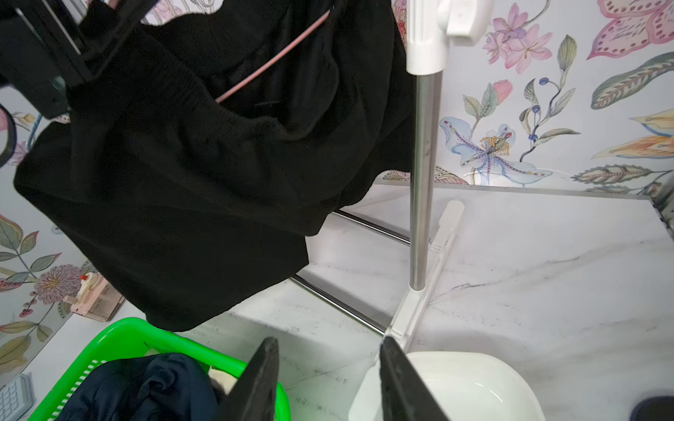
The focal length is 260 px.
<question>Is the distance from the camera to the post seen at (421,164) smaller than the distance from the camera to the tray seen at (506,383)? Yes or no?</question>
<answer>Yes</answer>
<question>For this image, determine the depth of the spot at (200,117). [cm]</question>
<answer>21.6 cm</answer>
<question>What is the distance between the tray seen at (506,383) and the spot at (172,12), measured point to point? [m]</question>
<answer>0.832 m</answer>
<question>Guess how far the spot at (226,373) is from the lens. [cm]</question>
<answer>34.0 cm</answer>
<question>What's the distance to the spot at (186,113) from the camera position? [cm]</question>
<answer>21.2 cm</answer>
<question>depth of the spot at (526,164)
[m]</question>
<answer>0.543 m</answer>
